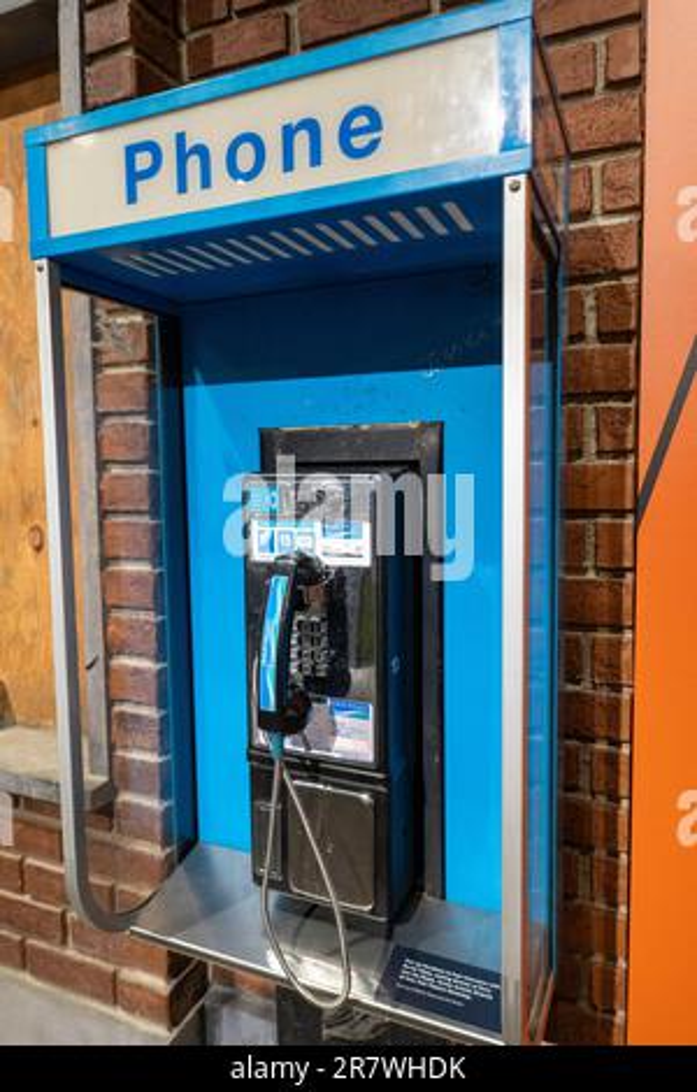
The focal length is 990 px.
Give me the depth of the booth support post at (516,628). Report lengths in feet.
3.3 feet
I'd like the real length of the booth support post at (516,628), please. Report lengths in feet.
2.9 feet
